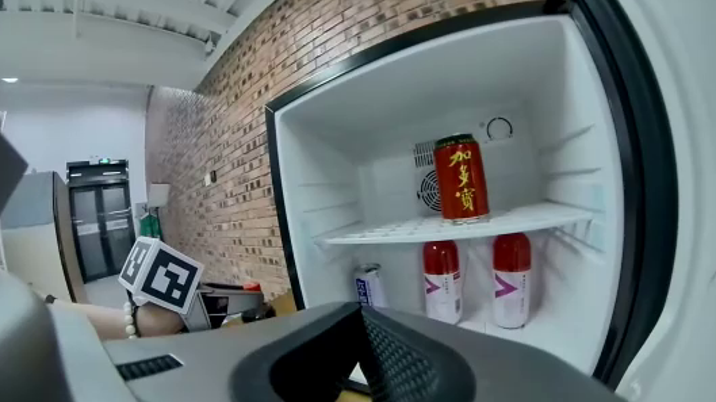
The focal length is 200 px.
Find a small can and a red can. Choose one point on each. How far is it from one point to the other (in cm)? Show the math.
Small can: at (368, 286), depth ≈ 33.1 cm
Red can: at (460, 176), depth ≈ 24.1 cm
Difference across the image ≈ 20.8 cm
Depth difference = 33.1 - 24.1 = 9.0 cm
Distance = √(difference across the image² + depth difference²) = √(20.8² + 9.0²) = 22.7 cm
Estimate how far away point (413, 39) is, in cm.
17.2
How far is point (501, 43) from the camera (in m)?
0.156
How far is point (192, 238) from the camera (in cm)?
196.2
